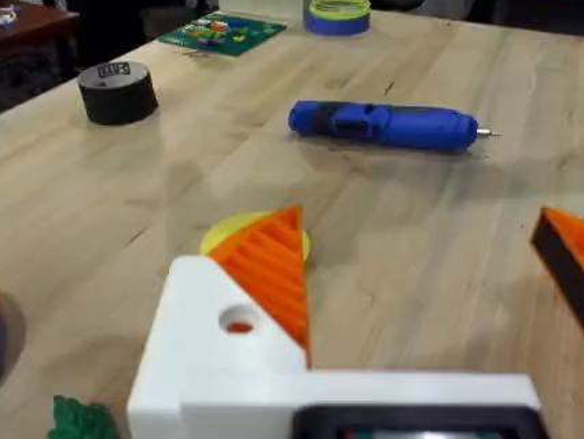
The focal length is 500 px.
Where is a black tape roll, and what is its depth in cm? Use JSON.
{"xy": [116, 86], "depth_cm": 61.2}
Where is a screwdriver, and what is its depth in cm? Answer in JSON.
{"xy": [433, 128], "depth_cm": 53.0}
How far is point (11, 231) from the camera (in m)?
0.45
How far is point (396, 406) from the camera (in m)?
0.10
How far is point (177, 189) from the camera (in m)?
0.50
